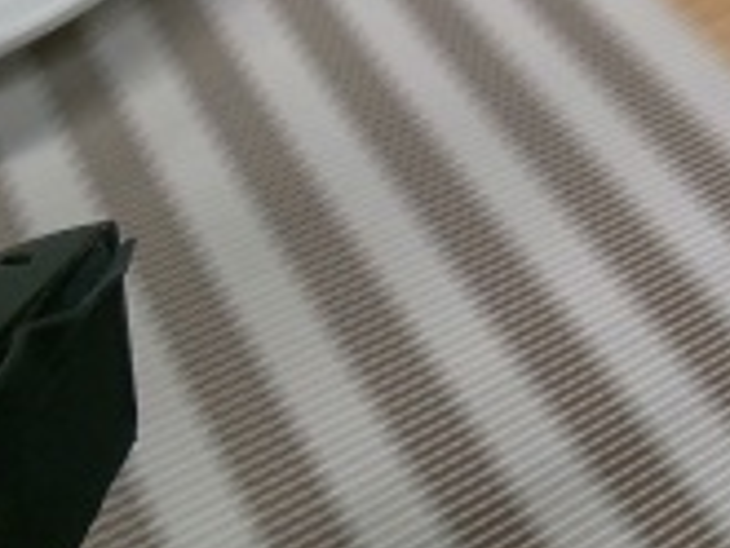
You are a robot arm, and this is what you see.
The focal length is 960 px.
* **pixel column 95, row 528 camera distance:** 13 cm
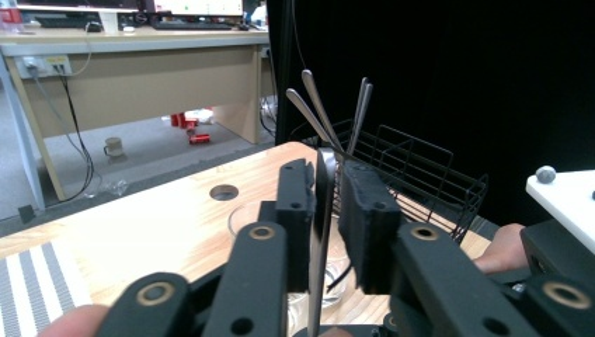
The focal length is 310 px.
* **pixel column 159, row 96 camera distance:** 158 cm
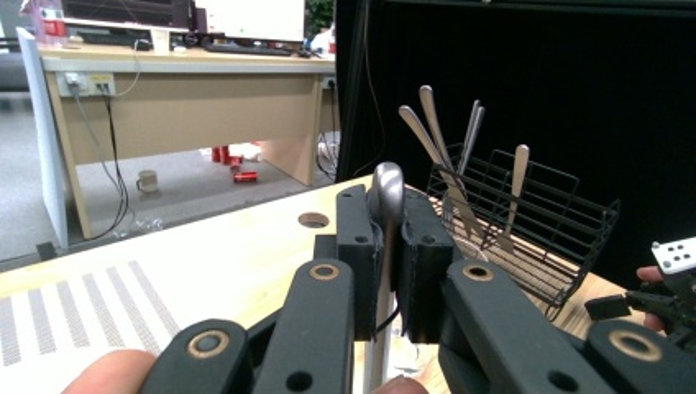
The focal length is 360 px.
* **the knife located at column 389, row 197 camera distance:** 9 cm
